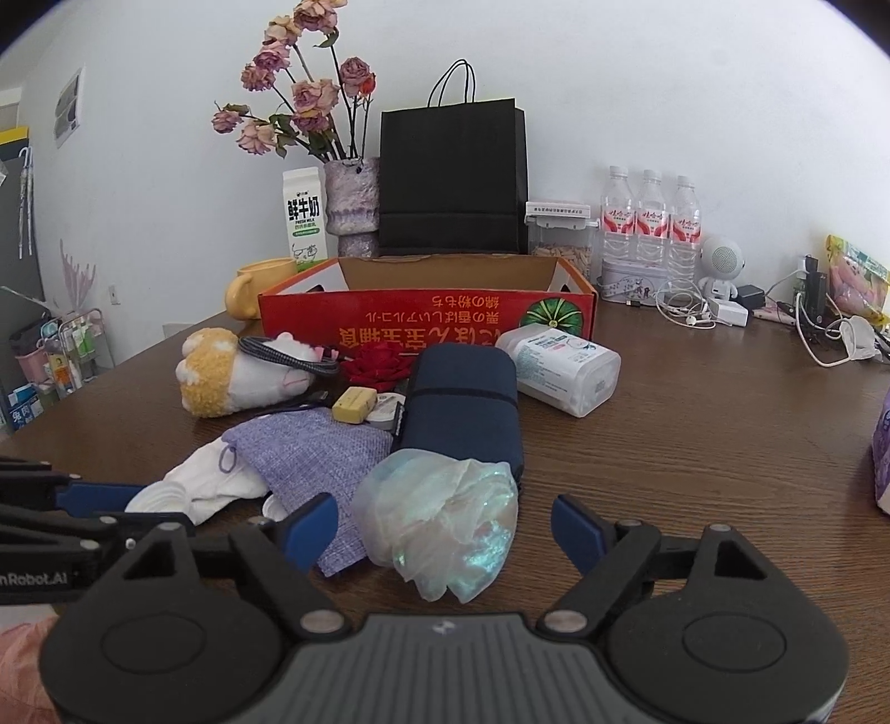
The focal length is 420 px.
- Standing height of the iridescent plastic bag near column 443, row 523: 6 cm.
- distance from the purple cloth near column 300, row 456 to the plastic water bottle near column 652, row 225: 66 cm.
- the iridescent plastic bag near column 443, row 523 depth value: 14 cm.
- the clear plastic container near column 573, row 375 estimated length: 10 cm.
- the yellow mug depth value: 53 cm.
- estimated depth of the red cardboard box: 36 cm.
